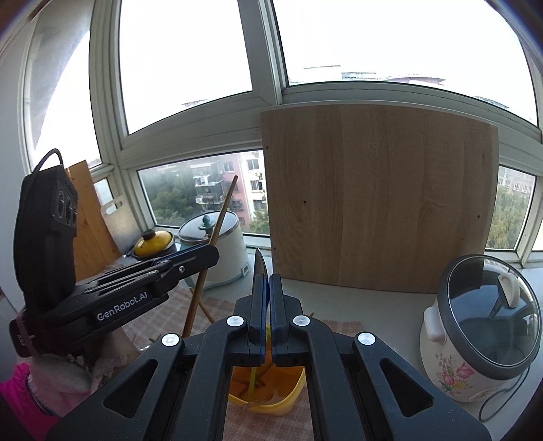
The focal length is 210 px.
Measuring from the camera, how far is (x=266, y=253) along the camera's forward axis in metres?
0.641

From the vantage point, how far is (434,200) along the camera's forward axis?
31.8 cm

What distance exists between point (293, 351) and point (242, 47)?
1.961ft

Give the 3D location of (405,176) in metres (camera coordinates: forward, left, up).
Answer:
(0.333, -0.266, 0.094)

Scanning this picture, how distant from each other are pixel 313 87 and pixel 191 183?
51.5cm

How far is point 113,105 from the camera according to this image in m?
0.572

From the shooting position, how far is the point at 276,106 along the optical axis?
401mm

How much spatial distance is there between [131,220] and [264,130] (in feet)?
2.403

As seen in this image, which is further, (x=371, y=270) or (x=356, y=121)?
(x=371, y=270)

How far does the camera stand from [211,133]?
1.635 ft

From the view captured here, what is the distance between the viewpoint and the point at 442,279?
0.813 ft

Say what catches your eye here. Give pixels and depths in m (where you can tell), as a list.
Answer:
- yellow bin (272, 386): 0.281 m
- rice cooker (482, 322)
- dark red spoon (259, 263)
- green spoon (251, 380): 0.282 m

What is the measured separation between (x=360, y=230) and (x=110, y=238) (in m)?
0.900

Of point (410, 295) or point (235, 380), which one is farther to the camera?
point (410, 295)

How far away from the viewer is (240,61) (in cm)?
40.8

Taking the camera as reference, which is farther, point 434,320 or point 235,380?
point 235,380

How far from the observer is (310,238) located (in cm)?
46.6

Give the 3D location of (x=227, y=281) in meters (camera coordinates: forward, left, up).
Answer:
(0.531, 0.106, -0.148)
